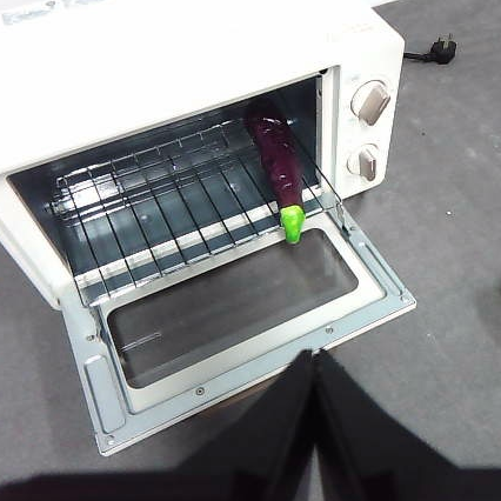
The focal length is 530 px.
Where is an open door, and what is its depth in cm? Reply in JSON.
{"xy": [234, 316], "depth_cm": 53.3}
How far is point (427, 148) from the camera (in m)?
0.67
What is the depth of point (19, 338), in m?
0.52
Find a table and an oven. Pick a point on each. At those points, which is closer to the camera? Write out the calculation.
Table: pixel (492, 129), depth ~ 68.7 cm
Oven: pixel (139, 60), depth ~ 43.7 cm
Comparison: 43.7 < 68.7
Answer: oven
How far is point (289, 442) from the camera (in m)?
0.09
